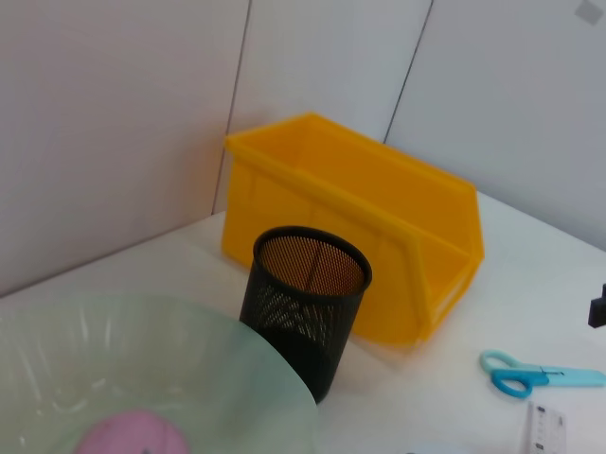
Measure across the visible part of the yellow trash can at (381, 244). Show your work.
Actual span ~ 23.3 cm
Opposite edges: (231, 177), (468, 283)
Span in the image = sqrt((468 - 231)**2 + (283 - 177)**2) = 260 px
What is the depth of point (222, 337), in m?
0.389
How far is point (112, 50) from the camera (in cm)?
41.2
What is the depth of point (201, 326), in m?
0.393
